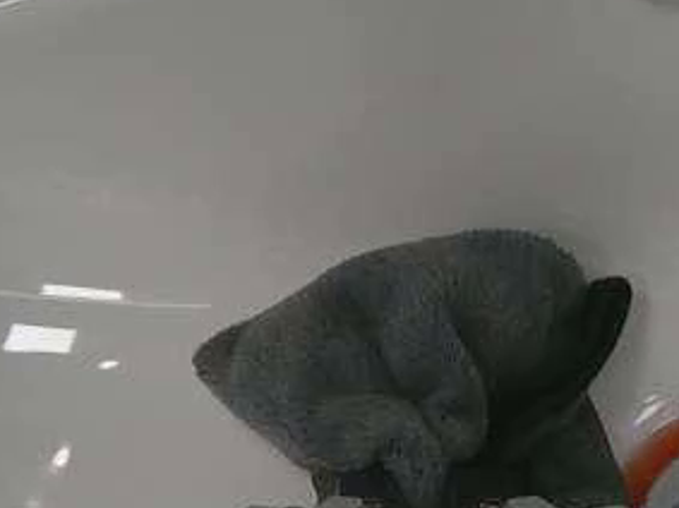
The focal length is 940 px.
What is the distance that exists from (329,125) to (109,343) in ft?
0.323

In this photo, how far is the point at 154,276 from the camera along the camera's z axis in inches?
10.74

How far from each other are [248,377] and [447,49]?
88mm

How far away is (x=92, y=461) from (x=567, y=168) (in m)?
0.159

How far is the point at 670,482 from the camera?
231 millimetres

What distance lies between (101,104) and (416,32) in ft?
0.285

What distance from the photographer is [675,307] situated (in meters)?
0.239

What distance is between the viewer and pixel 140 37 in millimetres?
233

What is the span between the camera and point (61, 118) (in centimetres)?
25.3

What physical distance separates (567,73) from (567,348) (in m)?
0.064

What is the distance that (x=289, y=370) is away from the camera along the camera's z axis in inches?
8.28

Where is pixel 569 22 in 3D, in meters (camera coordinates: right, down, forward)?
(0.051, -0.051, 0.205)

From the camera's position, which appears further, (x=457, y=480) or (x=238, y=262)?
(x=238, y=262)

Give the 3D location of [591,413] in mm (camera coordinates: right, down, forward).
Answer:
(61, 38, 223)

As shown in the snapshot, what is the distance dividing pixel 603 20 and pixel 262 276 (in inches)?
4.49

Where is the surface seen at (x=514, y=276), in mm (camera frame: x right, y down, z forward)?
(41, 5, 220)

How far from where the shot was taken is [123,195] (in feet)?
0.862

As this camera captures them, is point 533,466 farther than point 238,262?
No

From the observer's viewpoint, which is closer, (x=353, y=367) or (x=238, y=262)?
(x=353, y=367)

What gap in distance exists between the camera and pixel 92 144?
0.256 meters

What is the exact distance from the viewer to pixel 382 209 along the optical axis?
0.244m
